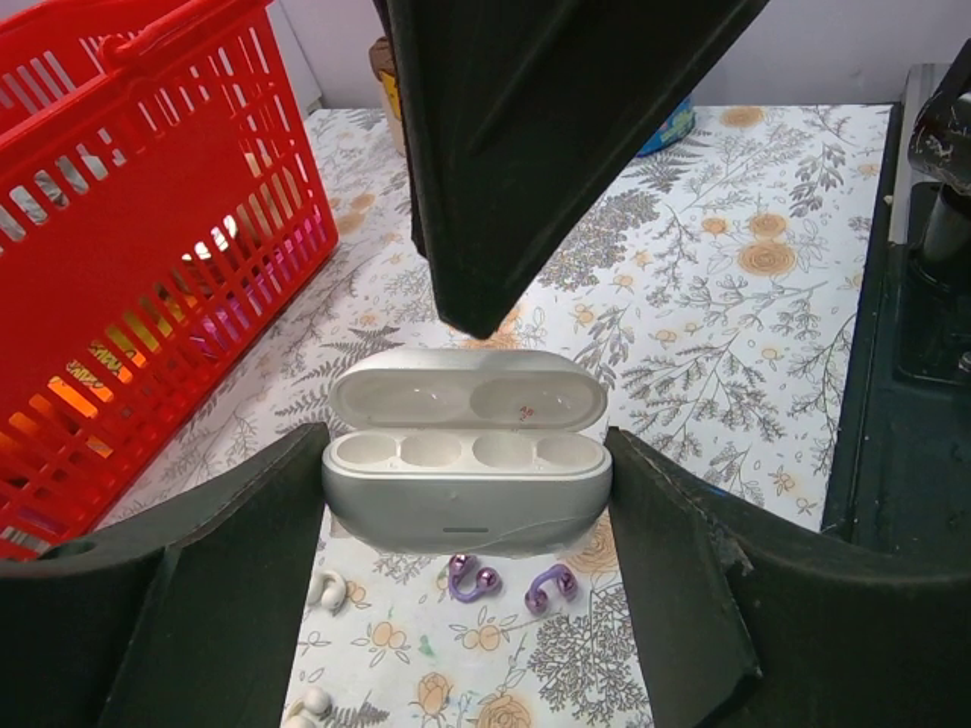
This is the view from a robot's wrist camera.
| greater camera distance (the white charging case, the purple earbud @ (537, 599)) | The purple earbud |
